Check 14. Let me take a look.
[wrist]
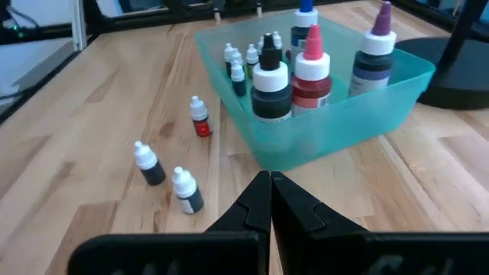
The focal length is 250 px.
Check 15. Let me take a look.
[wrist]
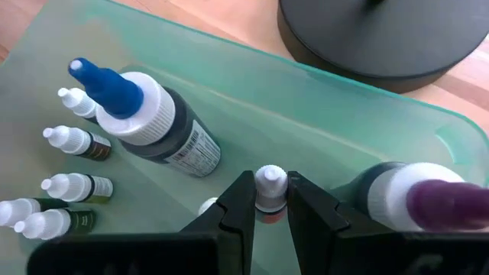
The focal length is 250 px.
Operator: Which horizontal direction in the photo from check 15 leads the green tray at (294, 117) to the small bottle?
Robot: Left.
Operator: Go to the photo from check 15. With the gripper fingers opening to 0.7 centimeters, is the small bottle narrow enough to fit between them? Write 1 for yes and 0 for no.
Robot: 0
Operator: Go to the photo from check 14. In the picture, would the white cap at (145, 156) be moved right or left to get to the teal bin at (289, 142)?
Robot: Right.
